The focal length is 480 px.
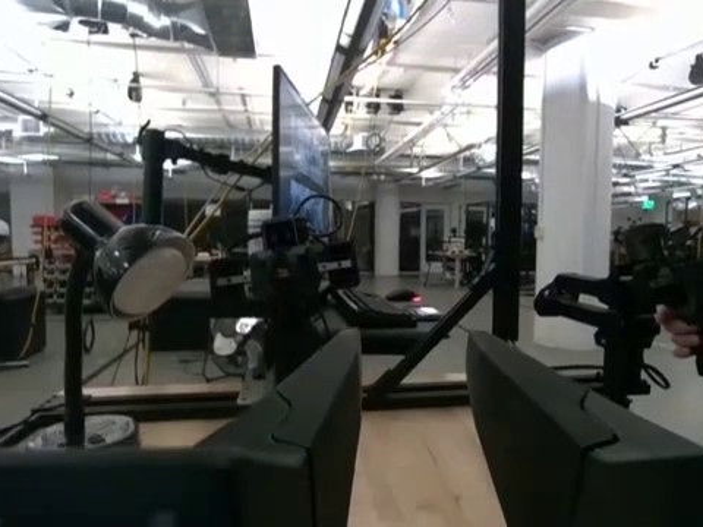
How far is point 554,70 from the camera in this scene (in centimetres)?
299.4

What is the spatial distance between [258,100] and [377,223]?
1537 mm

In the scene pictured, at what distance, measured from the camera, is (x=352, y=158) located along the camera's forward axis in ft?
14.407

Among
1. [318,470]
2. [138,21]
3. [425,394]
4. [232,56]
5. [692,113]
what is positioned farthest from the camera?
[692,113]

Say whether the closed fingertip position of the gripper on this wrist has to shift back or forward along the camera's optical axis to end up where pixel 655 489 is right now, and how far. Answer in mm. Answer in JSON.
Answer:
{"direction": "back", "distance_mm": 64}

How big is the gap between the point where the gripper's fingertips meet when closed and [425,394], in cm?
52.7

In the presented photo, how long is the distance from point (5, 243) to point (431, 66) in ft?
12.479

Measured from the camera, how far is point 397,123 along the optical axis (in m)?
4.302

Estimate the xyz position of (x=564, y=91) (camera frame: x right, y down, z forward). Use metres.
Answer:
(1.362, -1.100, 2.966)

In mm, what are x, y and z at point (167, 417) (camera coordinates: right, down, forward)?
(-209, 176, 547)

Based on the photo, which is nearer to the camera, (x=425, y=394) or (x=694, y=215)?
(x=425, y=394)

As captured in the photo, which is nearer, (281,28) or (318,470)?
(318,470)

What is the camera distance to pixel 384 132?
432.4 cm

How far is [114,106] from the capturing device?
4242 millimetres

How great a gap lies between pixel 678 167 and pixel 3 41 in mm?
5617

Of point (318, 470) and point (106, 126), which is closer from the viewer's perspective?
point (318, 470)

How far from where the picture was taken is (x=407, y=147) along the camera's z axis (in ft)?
14.092

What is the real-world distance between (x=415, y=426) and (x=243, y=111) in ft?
13.908

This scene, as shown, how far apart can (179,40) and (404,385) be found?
3649 mm

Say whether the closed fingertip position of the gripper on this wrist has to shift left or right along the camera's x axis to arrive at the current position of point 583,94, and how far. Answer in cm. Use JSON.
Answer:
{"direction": "right", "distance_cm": 143.6}

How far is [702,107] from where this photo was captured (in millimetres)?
3902

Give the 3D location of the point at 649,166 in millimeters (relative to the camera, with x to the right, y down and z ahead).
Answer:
(2734, -895, 4208)

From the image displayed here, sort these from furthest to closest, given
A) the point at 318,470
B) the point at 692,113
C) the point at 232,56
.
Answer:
the point at 692,113, the point at 232,56, the point at 318,470

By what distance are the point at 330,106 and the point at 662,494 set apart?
4.088 meters

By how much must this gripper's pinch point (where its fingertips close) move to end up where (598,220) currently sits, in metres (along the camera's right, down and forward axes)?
(1.582, -0.300, 2.882)

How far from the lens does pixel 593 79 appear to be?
2.893 m

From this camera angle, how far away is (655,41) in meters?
3.038
